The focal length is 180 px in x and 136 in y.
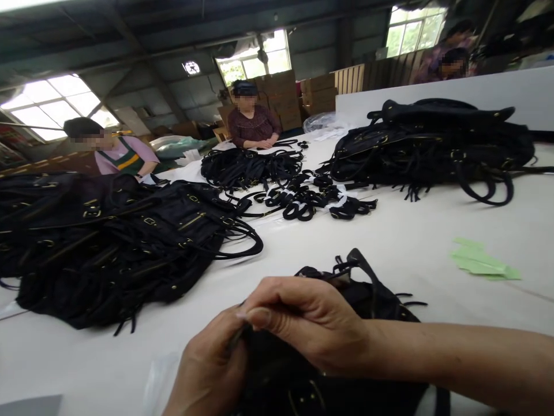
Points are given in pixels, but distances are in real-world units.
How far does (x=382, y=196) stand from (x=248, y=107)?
1.41 meters

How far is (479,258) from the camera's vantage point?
41.4cm

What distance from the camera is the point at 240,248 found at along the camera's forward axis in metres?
0.55

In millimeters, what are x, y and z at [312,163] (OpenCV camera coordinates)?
(198, -328, 1031)

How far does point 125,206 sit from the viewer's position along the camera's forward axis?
450 millimetres

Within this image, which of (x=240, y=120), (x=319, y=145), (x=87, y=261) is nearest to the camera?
(x=87, y=261)

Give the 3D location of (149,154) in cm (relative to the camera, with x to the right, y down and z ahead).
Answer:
(-101.5, -56.7, 137.3)

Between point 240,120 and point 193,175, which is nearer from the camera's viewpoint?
point 193,175

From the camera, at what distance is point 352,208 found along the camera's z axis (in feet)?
1.94

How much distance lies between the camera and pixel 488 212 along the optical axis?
0.52m

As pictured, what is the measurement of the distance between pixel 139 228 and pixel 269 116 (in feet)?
5.35

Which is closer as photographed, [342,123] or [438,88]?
[438,88]

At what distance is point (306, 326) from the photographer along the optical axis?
0.446 ft

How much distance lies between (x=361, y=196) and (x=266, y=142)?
3.768 ft

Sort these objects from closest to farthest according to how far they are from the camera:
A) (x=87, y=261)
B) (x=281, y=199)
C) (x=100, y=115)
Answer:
(x=87, y=261) → (x=281, y=199) → (x=100, y=115)

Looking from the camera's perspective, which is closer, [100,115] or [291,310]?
[291,310]

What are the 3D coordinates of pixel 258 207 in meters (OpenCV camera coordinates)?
(-0.076, -0.003, 0.731)

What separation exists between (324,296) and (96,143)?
1.87 meters

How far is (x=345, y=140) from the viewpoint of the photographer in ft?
2.64

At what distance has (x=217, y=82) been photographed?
5250 mm

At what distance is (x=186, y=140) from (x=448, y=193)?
5.75 metres

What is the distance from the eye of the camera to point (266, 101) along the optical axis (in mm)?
3773

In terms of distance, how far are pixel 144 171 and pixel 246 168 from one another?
0.93 meters
